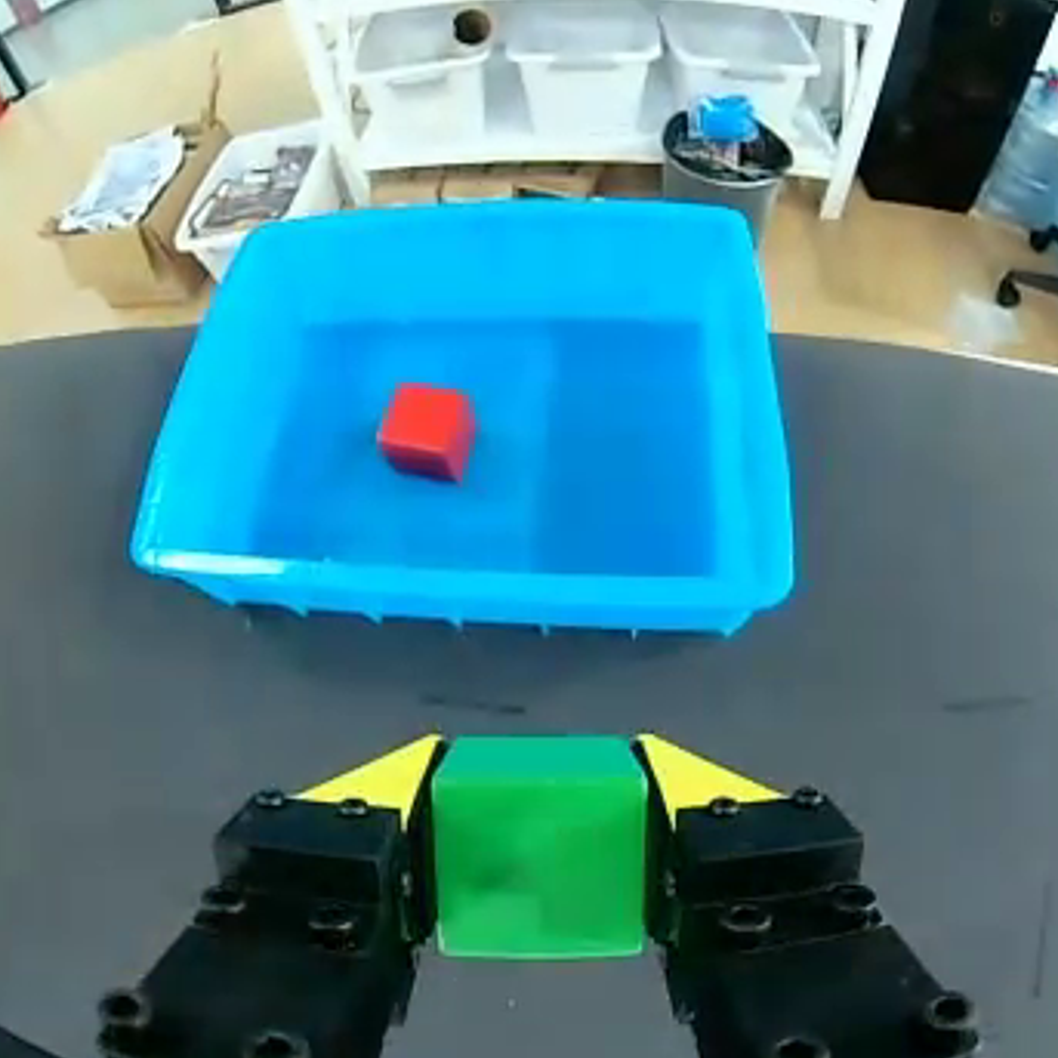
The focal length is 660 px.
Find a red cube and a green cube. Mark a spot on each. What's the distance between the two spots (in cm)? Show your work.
Red cube: at (427, 430), depth ≈ 25.1 cm
Green cube: at (538, 849), depth ≈ 8.9 cm
Difference across the image ≈ 9.7 cm
Depth difference = 25.1 - 8.9 = 16.2 cm
Total distance = √(difference across the image² + depth difference²) = √(9.7² + 16.2²) = 18.9 cm
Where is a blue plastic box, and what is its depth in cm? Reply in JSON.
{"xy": [205, 488], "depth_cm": 24.1}
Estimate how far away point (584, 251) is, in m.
0.27
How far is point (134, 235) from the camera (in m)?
1.09
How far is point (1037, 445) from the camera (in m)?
0.28
